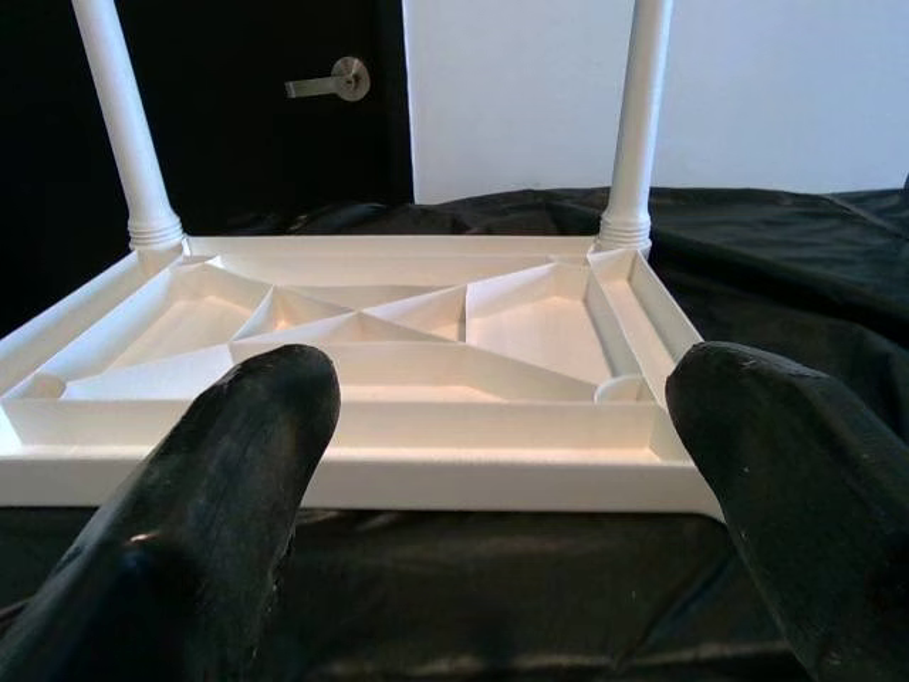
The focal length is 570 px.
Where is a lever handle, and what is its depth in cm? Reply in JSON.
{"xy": [330, 80], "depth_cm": 74.8}
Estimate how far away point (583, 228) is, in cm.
62.9
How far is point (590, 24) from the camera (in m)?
0.73
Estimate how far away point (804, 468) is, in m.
0.07
